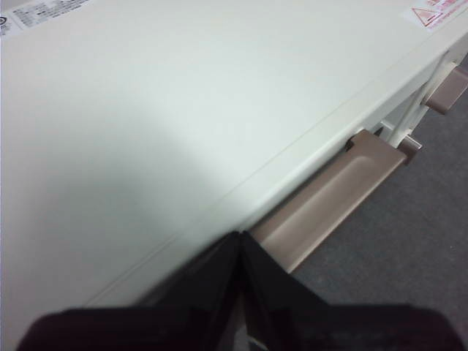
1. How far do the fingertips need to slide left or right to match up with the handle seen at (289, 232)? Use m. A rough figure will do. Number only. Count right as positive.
+0.02
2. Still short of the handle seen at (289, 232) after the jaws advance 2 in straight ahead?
No
